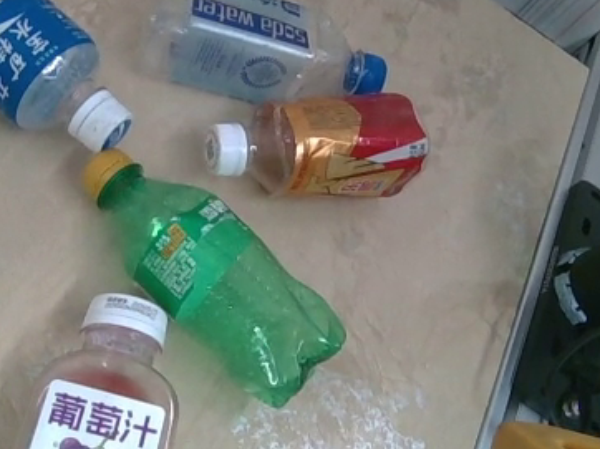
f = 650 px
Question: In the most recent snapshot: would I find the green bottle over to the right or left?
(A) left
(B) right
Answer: A

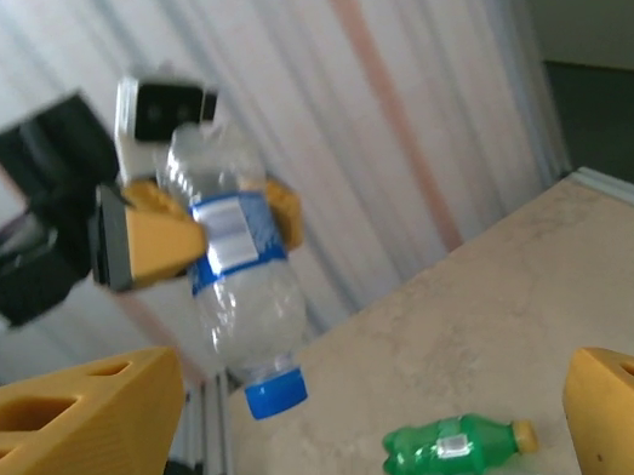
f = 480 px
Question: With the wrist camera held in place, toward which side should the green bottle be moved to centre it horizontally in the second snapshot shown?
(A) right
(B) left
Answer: B

